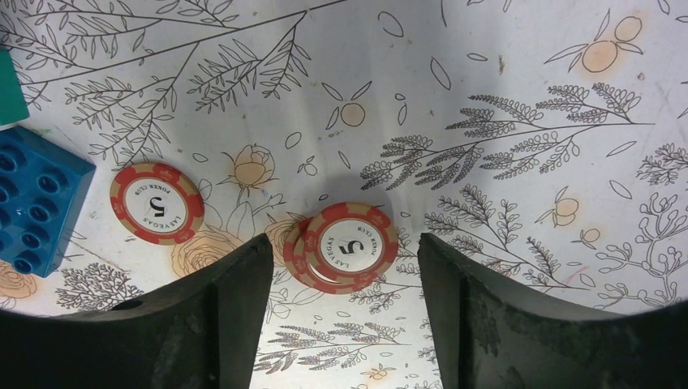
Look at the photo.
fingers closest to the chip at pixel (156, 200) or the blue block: chip
